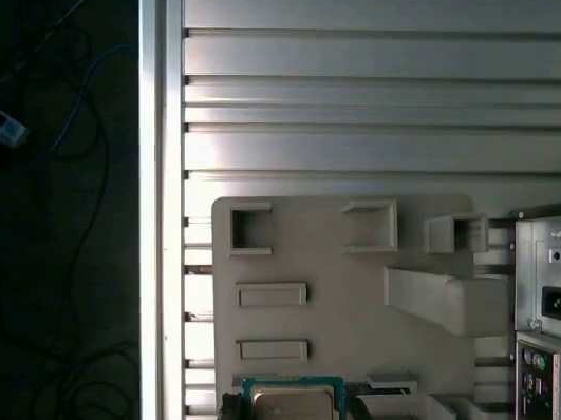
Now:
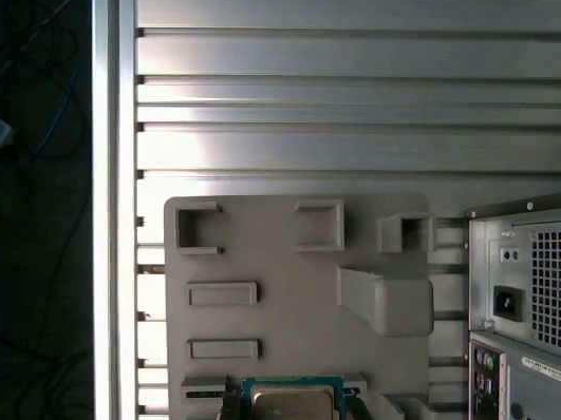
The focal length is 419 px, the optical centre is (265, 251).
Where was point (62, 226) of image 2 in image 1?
[76, 226]
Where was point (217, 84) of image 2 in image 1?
[262, 85]
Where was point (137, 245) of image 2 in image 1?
[185, 245]
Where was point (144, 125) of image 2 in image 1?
[189, 125]
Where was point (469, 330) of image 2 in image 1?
[515, 331]
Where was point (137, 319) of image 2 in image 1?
[184, 319]
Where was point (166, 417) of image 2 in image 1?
[212, 417]
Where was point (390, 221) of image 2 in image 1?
[439, 222]
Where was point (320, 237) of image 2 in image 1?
[368, 238]
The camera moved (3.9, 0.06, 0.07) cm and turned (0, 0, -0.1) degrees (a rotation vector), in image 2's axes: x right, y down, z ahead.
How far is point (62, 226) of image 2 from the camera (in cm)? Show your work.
Same point in image 1: (76, 226)
Lens distortion: small
Without the rotation = (76, 226) rotated by (0, 0, 0.1) degrees = (76, 226)
Shift in x = 76 - 62 = 14 px
Pixels from centre = 76 - 265 = -189 px
Depth = (focal length * move right - pixels from centre * move ahead) / shift = (419 * 3.9 - (-189) * 0.07) / 14 = (1634.1 - (-13.23)) / 14 = 1647.33 / 14 = 117.7 cm
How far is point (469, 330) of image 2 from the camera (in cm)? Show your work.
Same point in image 1: (515, 331)
Lens distortion: small
Without the rotation = (515, 331) rotated by (0, 0, 0.1) degrees = (515, 331)
Shift in x = 515 - 469 = 46 px
Pixels from centre = 515 - 265 = 250 px
Depth = (focal length * move right - pixels from centre * move ahead) / shift = (419 * 3.9 - 250 * 0.07) / 46 = (1634.1 - 17.5) / 46 = 1616.6 / 46 = 35.1 cm
